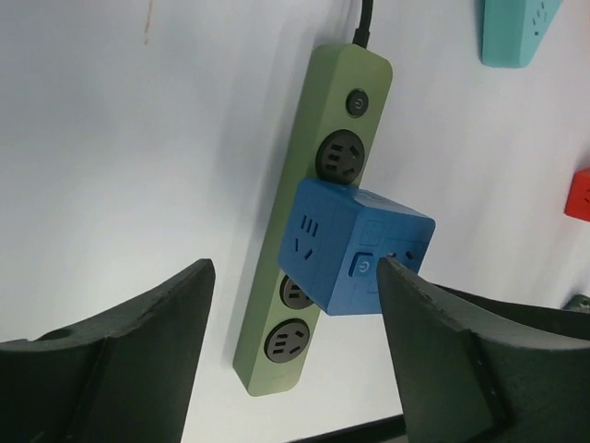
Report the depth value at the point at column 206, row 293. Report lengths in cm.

about 14.4 cm

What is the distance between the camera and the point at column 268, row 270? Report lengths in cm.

about 24.0 cm

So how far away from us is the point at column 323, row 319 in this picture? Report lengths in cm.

about 30.5 cm

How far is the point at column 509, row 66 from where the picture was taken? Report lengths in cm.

about 28.6 cm

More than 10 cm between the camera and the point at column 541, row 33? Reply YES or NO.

YES

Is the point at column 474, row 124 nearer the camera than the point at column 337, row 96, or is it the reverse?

the point at column 337, row 96

